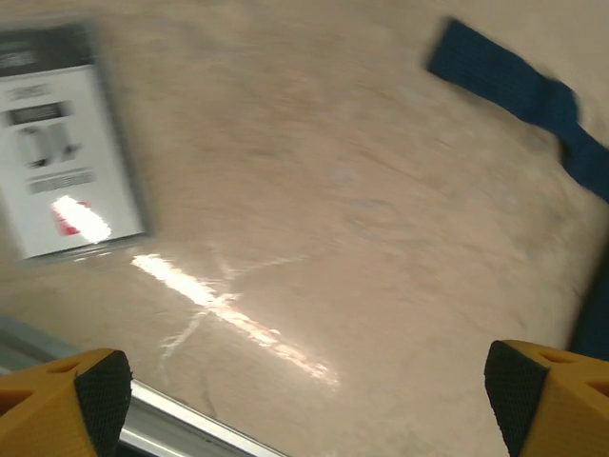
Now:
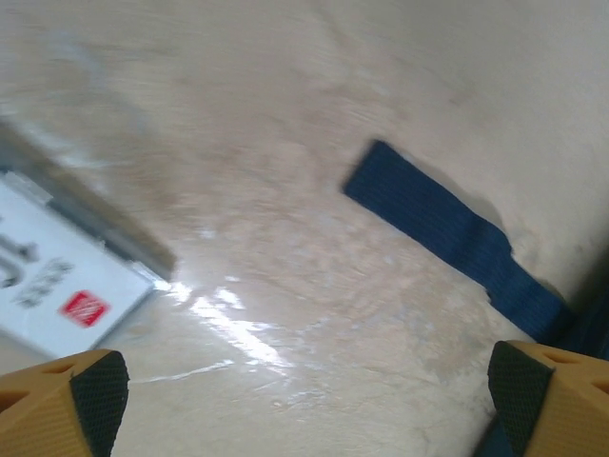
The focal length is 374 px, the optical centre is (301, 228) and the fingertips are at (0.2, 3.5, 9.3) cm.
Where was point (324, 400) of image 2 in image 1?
[427, 280]
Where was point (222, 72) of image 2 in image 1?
out of view
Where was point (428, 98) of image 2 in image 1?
out of view
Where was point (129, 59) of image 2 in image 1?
out of view
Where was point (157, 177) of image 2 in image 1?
[276, 63]
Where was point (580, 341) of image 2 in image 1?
out of view
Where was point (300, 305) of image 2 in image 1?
[399, 181]
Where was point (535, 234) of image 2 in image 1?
[598, 101]
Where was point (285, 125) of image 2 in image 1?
[374, 10]
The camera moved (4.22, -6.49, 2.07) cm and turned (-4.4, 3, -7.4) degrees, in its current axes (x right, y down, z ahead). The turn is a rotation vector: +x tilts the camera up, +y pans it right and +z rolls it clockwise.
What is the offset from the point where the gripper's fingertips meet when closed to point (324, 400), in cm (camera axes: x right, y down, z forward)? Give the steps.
Match in image 1: (427, 280)
Lens distortion: small
Corrected for the turn = (427, 280) rotated by (4.4, -3, 7.4) degrees = (399, 265)
Shift in y = 265 - 400 = -135 px
Pixels from centre = 265 - 228 = 37 px
Depth = (focal length · move down - pixels from centre · move ahead) / shift = (374 · (-6.49) - 37 · 2.07) / (-135) = (-2427.26 - 76.59) / (-135) = -2503.85 / (-135) = 18.5 cm
Right of the camera = (x - centre x) · depth / focal length = (324 - 301) · 18.5 / 374 = 1.1 cm
Down from the camera = (y - centre y) · depth / focal length = (400 - 228) · 18.5 / 374 = 8.5 cm
From the fingertips = (right, down, depth) - fingertips = (1.1, 8.5, 18.5) - (0.2, 3.5, 9.3) = (0.9, 5.0, 9.2) cm
Between the fingers? no
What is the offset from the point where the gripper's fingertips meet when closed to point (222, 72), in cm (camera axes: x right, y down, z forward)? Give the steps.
Match in image 1: out of view, so can't triangulate
Estimated depth ≈ 12.4 cm
Right of the camera = (x - centre x) · depth / focal length = (222 - 301) · 12.4 / 374 = -2.6 cm
Down from the camera = (y - centre y) · depth / focal length = (72 - 228) · 12.4 / 374 = -5.2 cm
From the fingertips = (right, down, depth) - fingertips = (-2.6, -5.2, 12.4) - (0.2, 3.5, 9.3) = (-2.8, -8.7, 3.1) cm
Between the fingers? no
